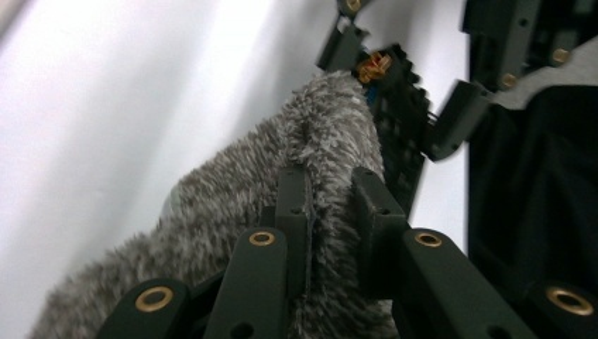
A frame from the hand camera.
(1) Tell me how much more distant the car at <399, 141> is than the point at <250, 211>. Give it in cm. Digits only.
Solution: 5.9
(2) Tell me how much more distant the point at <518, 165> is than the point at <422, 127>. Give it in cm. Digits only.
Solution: 13.6
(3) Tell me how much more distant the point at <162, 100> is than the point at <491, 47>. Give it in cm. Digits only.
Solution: 3.4
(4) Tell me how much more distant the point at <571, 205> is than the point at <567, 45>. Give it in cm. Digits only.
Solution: 13.0
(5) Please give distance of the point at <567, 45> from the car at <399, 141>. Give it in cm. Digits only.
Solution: 7.8
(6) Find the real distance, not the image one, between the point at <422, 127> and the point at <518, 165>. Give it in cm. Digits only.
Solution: 20.3
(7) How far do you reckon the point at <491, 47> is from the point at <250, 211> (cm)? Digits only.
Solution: 12.8
